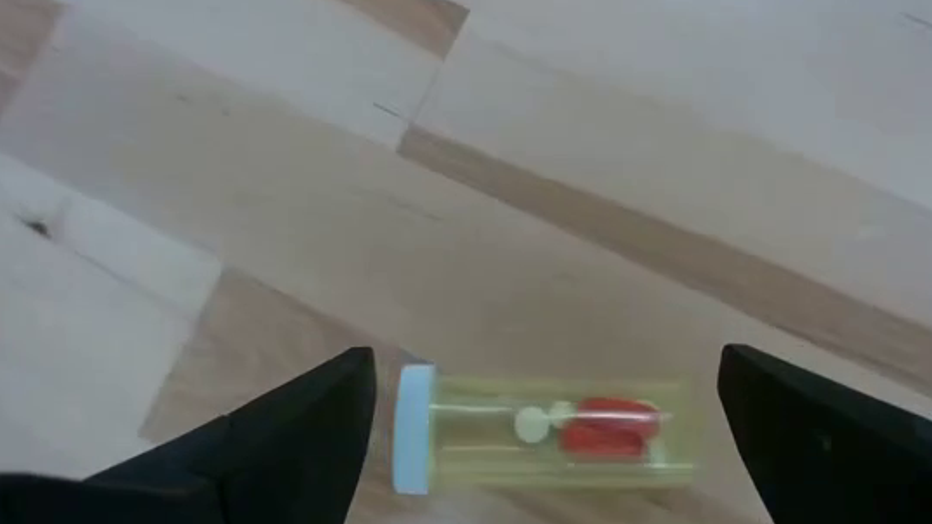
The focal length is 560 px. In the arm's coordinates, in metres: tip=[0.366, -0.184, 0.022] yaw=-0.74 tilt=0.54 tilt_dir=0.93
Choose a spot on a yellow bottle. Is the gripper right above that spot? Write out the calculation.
Yellow bottle: pixel (542, 431)
Spot straight below the gripper: (552, 374)
Offset right in the image ~ -0.003 m
Offset up in the image ~ -0.013 m
Image right, in the arm's axes = (cos(yaw), sin(yaw)) = (cos(-0.74), sin(-0.74)) = (0.738, -0.674)
Image up, in the arm's axes = (-sin(yaw), cos(yaw)) = (0.674, 0.738)
Move = offset right * image right + offset up * image up = -0.003 * (0.738, -0.674) + (-0.013) * (0.674, 0.738) = (-0.011, -0.008) m
Target = tip + move = (0.366, -0.184) + (-0.011, -0.008) = (0.355, -0.192) m
Length of the move = sqrt((-0.011)**2 + (-0.008)**2) = 0.014 m
Lined up (within 0.02 m)? 0.014 < 0.02, so yes
